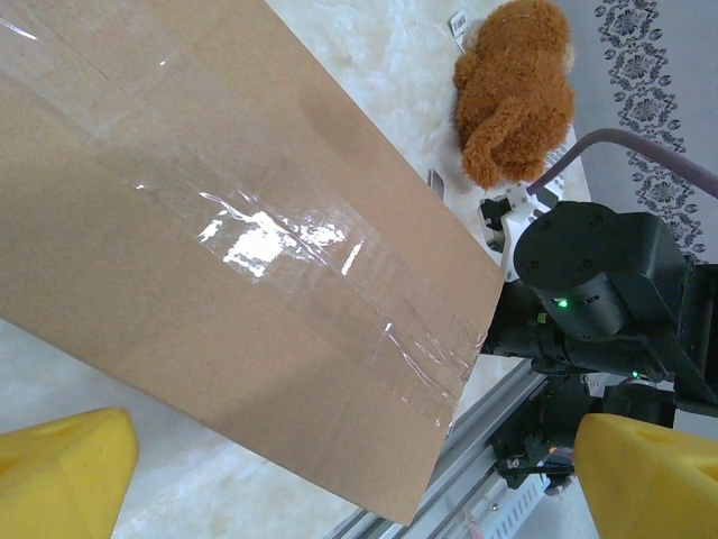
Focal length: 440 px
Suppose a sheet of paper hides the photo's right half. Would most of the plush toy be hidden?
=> Yes.
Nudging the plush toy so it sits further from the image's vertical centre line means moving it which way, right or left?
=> Right.
